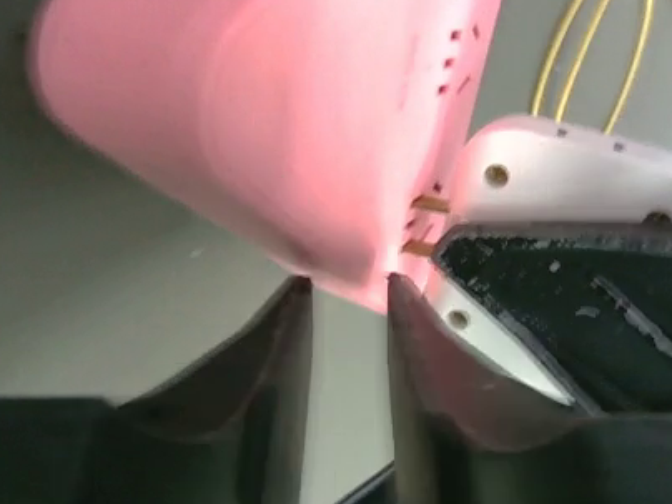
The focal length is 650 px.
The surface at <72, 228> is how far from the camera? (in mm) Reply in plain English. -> Roughly 131 mm.
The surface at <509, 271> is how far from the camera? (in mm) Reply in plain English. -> Roughly 154 mm.
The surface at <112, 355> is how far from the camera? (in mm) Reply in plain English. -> Roughly 154 mm.
